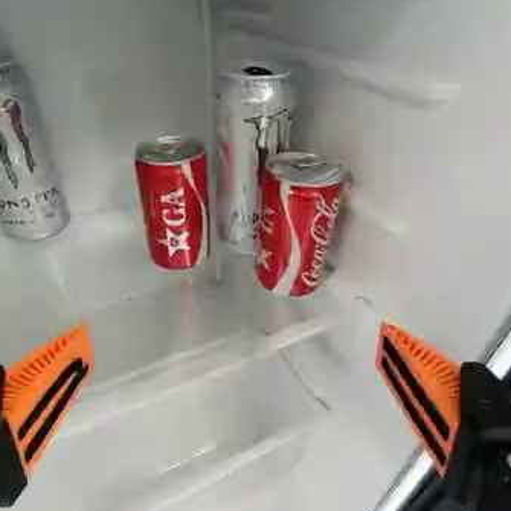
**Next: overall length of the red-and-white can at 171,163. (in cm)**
11.1

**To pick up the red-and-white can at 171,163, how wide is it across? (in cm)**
5.2

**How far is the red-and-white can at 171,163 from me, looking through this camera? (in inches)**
10.5

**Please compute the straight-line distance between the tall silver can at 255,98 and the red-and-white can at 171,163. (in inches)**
3.0

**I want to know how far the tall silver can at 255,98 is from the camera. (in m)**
0.257

